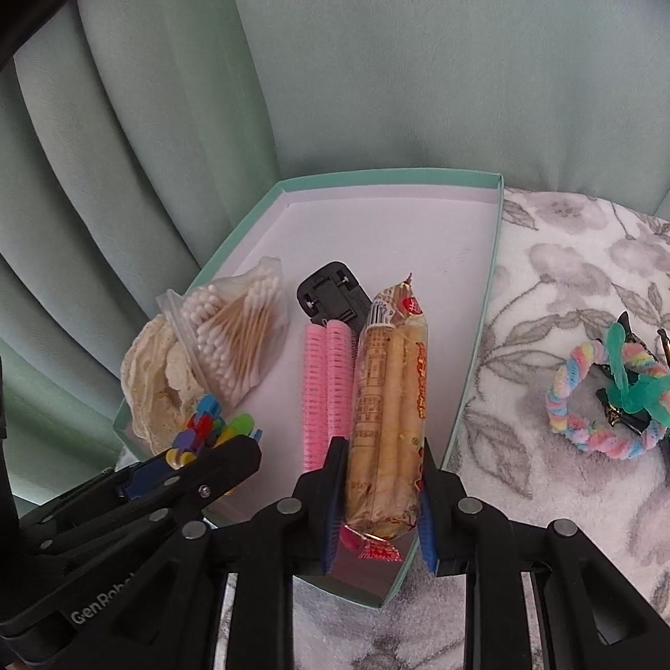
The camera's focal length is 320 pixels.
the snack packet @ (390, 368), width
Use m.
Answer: approximately 0.02 m
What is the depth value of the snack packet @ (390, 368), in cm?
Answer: approximately 10 cm
